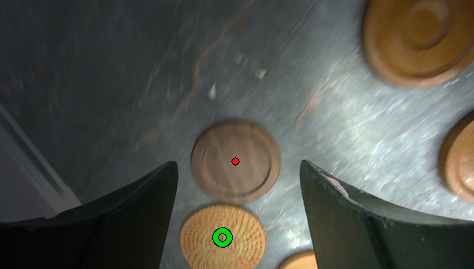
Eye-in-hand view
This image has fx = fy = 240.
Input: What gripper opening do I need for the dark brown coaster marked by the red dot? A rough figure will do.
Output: The real-world width of the dark brown coaster marked by the red dot is close to 91 mm.
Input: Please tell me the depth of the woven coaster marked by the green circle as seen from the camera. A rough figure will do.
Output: The woven coaster marked by the green circle is at a depth of 269 mm.
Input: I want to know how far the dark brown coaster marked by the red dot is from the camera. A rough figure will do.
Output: The depth of the dark brown coaster marked by the red dot is 244 mm.
